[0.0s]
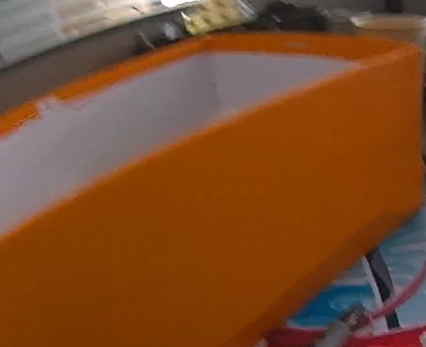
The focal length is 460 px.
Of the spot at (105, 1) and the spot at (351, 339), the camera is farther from the spot at (105, 1).
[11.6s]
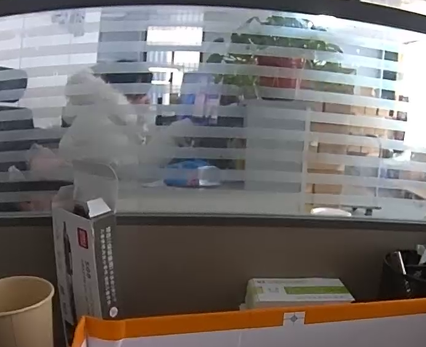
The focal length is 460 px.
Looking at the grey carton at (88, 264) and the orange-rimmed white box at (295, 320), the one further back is the grey carton.
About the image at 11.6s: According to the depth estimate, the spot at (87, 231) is 36.1 cm from the camera.
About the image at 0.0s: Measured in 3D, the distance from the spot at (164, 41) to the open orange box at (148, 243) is 33.2 cm.
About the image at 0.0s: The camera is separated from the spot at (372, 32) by 39.4 cm.
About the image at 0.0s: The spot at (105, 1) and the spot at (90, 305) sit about 39.4 cm from each other.
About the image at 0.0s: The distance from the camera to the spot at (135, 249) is 14.3 cm.
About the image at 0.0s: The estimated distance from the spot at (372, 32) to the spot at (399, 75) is 20.5 cm.
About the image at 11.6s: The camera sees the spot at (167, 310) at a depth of 44.1 cm.
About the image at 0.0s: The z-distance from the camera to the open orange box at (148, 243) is 14.6 cm.
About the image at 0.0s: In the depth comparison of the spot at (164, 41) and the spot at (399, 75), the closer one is the spot at (399, 75).
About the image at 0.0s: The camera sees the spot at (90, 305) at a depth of 13.6 cm.
